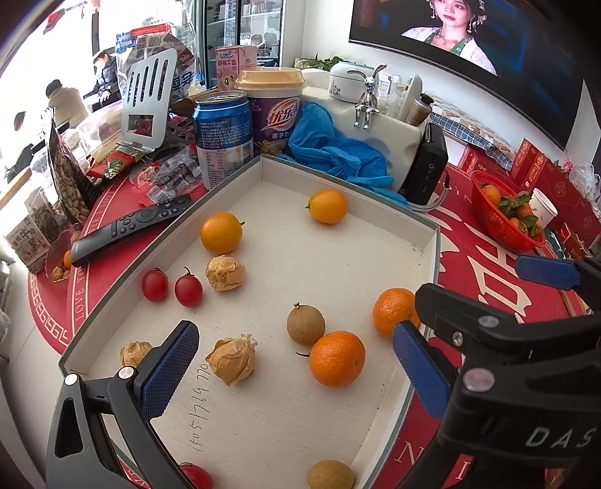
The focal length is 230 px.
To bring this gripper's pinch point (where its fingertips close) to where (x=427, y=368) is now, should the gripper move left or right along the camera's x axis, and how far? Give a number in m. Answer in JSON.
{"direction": "right", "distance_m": 0.050}

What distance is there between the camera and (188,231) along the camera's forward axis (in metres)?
0.186

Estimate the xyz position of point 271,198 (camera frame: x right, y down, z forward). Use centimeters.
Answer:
(-2.4, -6.3, 24.1)

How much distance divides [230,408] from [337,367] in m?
0.072

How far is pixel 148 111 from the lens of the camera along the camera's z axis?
0.668ft

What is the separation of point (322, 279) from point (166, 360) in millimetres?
135

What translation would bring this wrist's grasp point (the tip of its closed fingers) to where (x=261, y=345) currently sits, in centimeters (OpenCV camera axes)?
(-2.2, 2.5, 1.7)

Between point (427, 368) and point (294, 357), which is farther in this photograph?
point (294, 357)

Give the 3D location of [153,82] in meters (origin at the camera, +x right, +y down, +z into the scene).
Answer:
(-0.174, -0.214, 0.181)

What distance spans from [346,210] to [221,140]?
0.455 feet

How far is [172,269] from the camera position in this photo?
178 millimetres

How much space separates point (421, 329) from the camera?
5.34 inches

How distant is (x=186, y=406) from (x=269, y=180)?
0.236 meters

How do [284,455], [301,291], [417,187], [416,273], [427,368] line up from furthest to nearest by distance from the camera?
[417,187], [416,273], [301,291], [284,455], [427,368]

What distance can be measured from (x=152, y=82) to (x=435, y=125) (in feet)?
1.368

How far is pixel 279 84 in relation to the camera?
186mm

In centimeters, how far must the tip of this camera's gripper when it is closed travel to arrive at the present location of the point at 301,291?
4.6

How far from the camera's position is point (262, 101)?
201 millimetres

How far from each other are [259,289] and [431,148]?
23.5 centimetres

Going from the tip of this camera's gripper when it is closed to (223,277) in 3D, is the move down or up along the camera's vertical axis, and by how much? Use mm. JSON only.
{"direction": "up", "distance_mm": 21}

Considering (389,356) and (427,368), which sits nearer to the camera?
(427,368)

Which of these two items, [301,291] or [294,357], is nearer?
[294,357]

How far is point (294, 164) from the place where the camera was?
8.98 inches

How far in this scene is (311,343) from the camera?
0.143m

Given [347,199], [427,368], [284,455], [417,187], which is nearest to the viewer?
[427,368]

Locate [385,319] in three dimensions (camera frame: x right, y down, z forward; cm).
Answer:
(6.0, 4.1, 14.0)

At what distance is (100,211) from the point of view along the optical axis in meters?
0.231
